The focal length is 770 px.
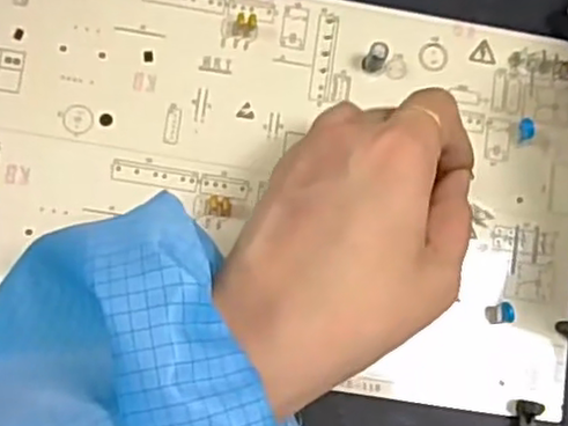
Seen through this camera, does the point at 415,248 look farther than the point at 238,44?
No

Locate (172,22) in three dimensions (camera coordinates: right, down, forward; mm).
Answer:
(-49, -83, 344)

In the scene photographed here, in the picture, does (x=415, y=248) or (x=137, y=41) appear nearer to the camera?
(x=415, y=248)

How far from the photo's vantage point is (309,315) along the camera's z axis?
24.2 cm

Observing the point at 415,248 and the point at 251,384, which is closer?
the point at 251,384

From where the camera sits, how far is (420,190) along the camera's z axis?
25.5 centimetres

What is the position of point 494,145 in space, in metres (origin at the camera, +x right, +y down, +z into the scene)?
(0.095, -0.030, 0.354)

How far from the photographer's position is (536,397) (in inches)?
13.12

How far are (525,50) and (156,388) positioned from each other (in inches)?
9.70

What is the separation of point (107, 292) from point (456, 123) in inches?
5.84

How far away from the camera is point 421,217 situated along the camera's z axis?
0.26 m

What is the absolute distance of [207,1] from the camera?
1.143ft

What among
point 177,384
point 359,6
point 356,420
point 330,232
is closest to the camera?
point 177,384

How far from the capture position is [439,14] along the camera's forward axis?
1.200ft

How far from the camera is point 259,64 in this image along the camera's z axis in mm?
347

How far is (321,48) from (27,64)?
0.423ft

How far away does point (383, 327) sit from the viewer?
25.1cm

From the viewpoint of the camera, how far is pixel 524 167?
0.35 meters

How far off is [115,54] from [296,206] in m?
0.13

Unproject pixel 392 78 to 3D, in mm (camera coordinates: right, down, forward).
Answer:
(49, -60, 354)

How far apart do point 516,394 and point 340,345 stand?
127 mm

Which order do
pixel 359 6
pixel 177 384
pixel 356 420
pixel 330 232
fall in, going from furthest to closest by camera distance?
pixel 359 6 → pixel 356 420 → pixel 330 232 → pixel 177 384

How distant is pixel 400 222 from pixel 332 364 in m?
0.05
